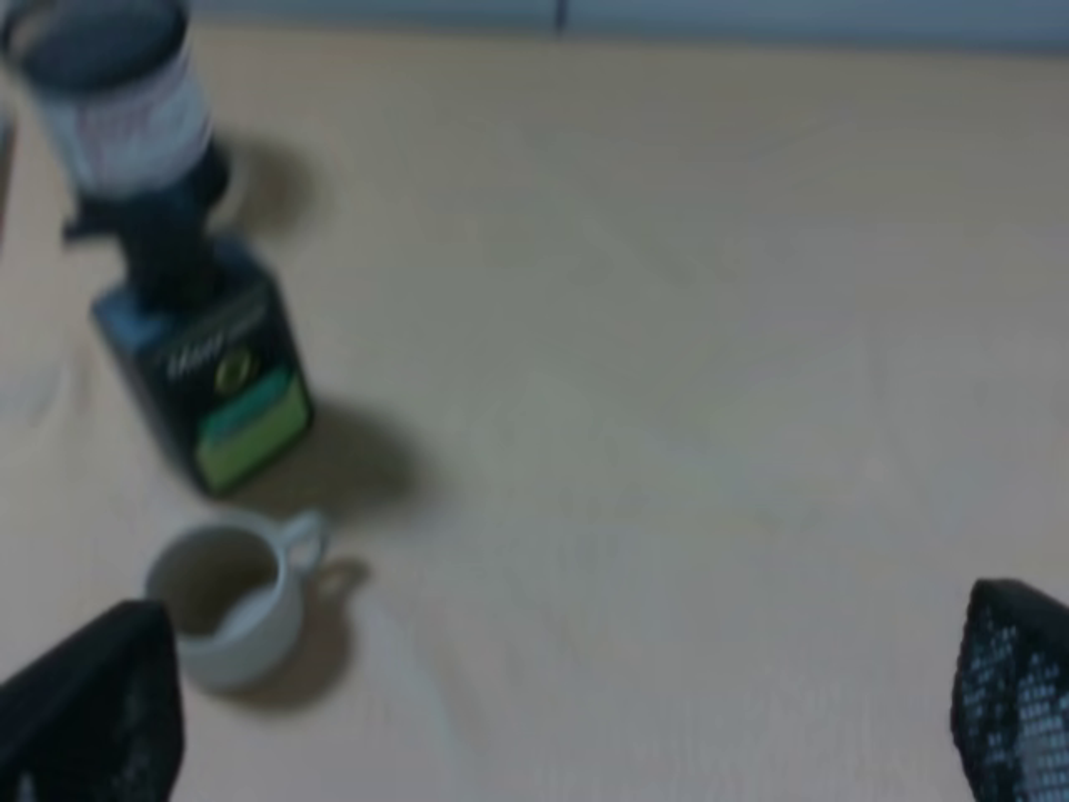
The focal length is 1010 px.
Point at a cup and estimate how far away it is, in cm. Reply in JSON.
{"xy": [227, 577], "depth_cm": 41.9}
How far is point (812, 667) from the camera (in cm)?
39.9
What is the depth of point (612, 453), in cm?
46.0
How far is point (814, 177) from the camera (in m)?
0.568
